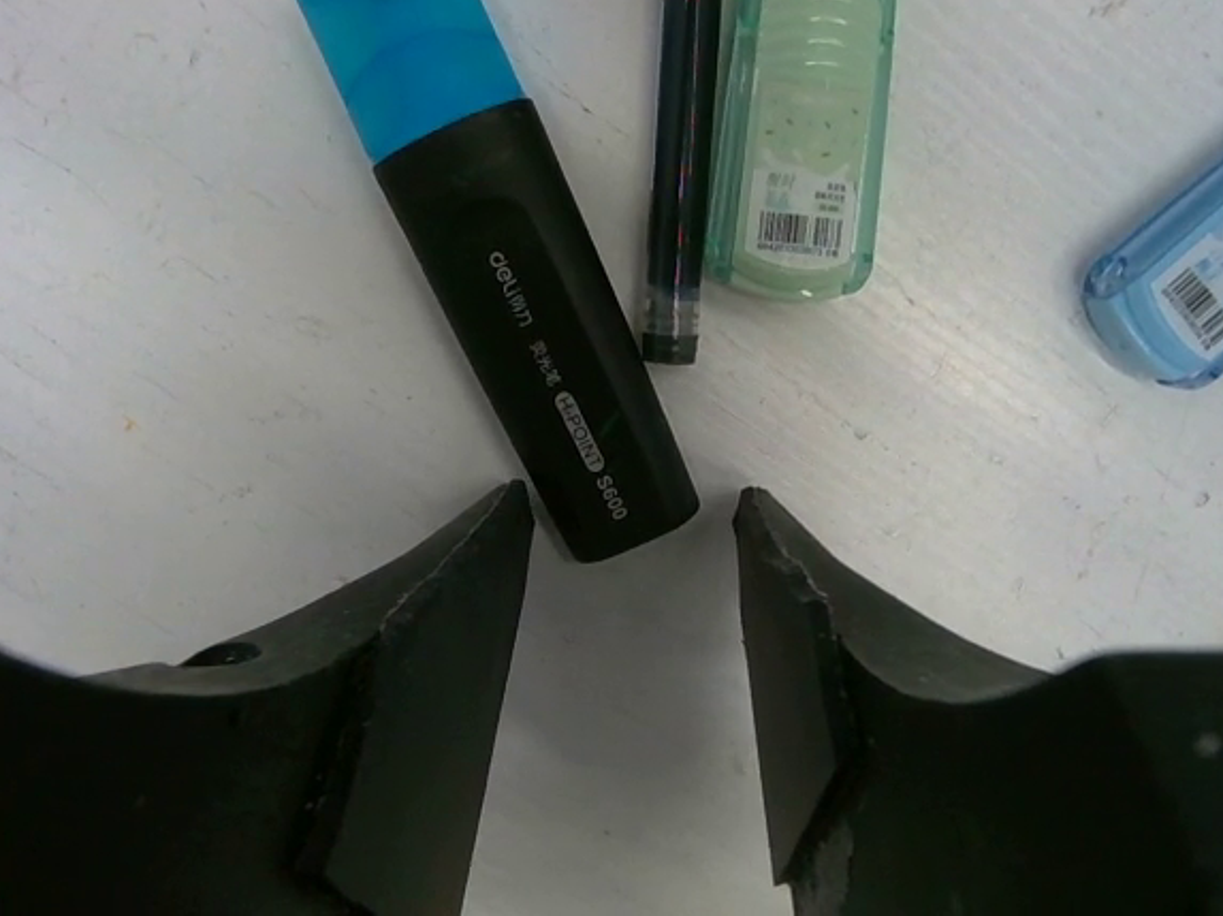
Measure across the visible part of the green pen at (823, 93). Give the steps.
Real span ≈ 2.5 cm
Edges: (728, 84), (886, 99)
Span in pixels = sqrt((886 - 728)^2 + (99 - 84)^2) = 159 px
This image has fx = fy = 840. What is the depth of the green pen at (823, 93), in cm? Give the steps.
Depth = focal length * real span / span in pixels = 840 * 2.5 / 159 = 13.2 cm
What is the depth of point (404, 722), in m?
0.082
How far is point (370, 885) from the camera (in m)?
0.077
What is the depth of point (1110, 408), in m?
0.149
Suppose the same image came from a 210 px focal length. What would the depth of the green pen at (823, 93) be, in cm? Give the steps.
Depth = focal length * real span / span in pixels = 210 * 2.5 / 159 = 3.3 cm
